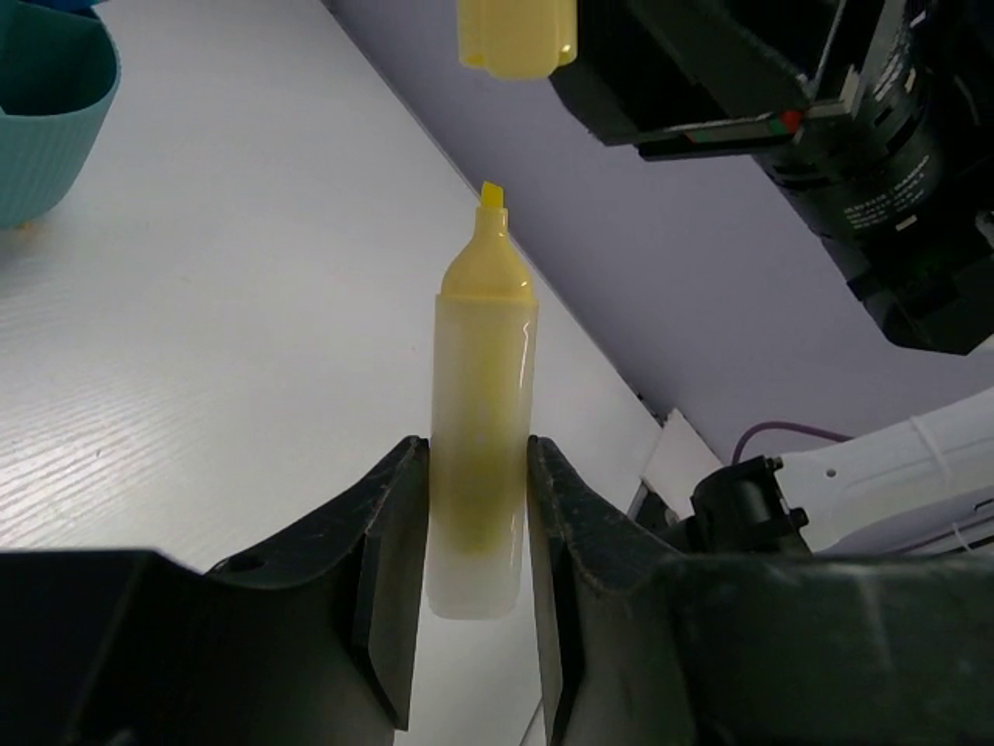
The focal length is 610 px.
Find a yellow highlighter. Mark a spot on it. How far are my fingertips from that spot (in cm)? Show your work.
Where the fingertips would meet: at (477, 448), depth ~ 14.9 cm
Yellow highlighter: at (485, 303), depth ~ 13.2 cm
Ahead = object depth - fingertip depth = 13.2 - 14.9 = -1.7 cm
Right of the fingertips ~ 0.2 cm
Down from the fingertips ~ -3.3 cm
Distance = sqrt(ahead**2 + right**2 + down**2) = sqrt((-1.7)**2 + 0.2**2 + (-3.3)**2) = 3.7 cm
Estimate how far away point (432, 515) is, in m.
0.145
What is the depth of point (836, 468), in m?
0.435
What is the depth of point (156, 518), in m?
0.288
